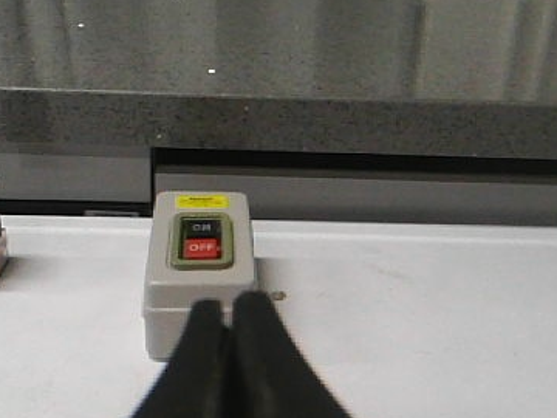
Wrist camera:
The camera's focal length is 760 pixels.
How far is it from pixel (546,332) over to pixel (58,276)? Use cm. About 28.9 cm, straight-line.
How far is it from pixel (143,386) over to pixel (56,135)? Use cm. About 19.3 cm, straight-line.
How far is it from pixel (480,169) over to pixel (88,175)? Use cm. About 27.8 cm, straight-line.
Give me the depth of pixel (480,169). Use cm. The depth is 55.4 cm.
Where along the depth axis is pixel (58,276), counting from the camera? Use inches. It's 18.4 in away.
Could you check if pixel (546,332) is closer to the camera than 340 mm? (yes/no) no
